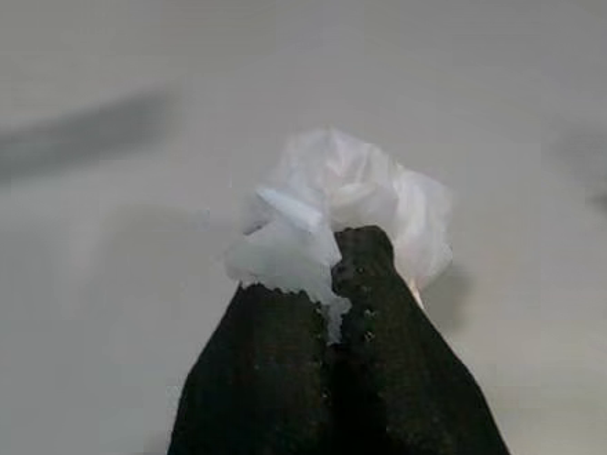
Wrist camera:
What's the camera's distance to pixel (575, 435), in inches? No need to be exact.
5 inches
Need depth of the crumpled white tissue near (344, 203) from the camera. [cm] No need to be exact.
10 centimetres
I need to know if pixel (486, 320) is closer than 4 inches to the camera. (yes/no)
no
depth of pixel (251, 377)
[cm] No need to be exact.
6 centimetres
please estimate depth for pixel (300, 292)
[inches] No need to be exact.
3 inches
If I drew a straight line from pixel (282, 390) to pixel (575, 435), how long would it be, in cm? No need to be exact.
9 centimetres
